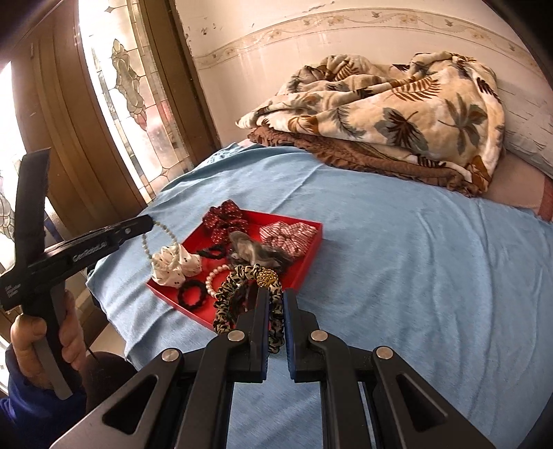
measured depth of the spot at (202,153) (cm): 115.8
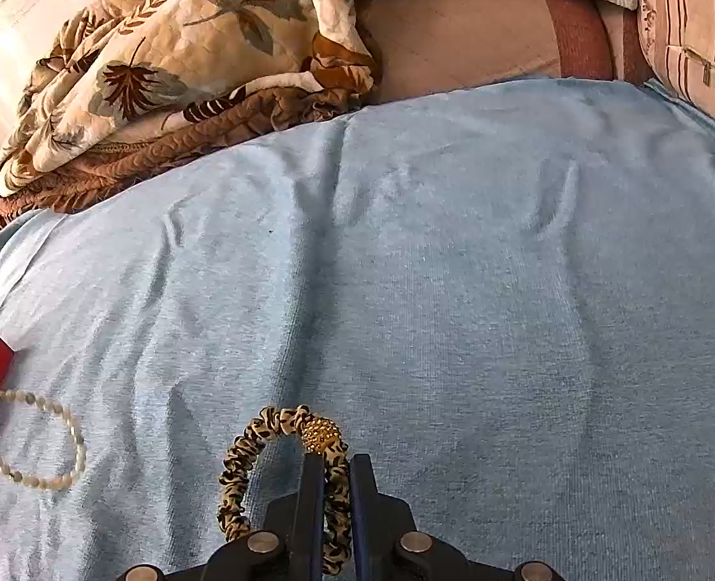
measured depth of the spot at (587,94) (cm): 36.7
